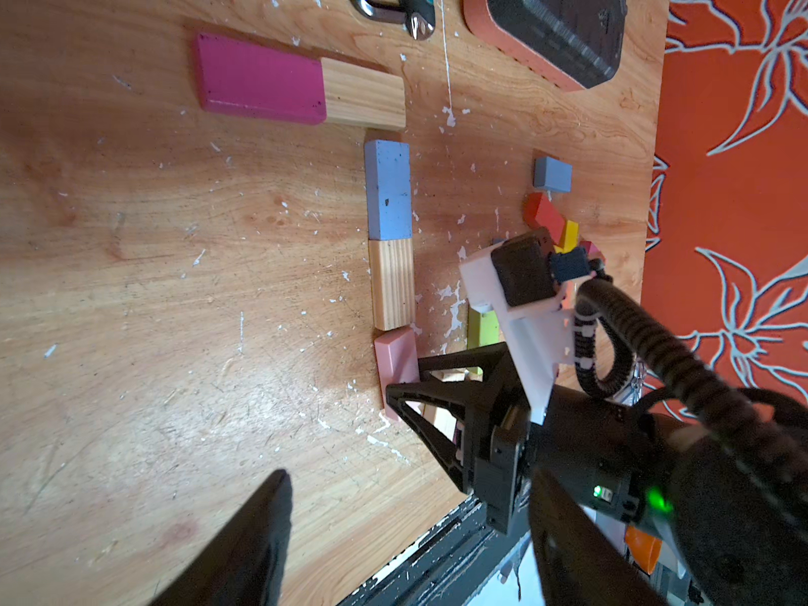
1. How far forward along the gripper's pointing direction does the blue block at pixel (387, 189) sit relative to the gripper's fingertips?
Something like 16.7 cm.
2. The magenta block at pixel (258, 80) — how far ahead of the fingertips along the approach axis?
Around 13.0 cm to go.
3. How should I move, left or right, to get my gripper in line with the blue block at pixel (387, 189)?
That's left.
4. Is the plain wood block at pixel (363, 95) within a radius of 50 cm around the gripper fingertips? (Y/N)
Y
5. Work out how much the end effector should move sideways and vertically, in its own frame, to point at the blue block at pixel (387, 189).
It's 1.5 cm left and 4.4 cm up in the gripper's frame.
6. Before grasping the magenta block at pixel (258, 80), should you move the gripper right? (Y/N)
N
